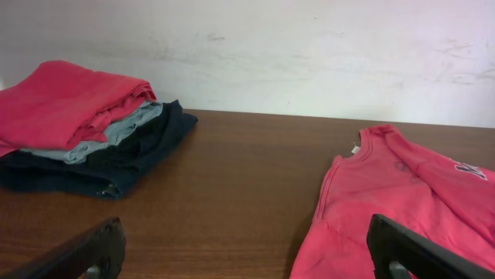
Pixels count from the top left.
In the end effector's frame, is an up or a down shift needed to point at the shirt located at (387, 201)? down
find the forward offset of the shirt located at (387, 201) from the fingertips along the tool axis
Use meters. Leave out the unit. 0.220
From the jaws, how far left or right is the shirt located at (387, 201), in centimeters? right by 20.4
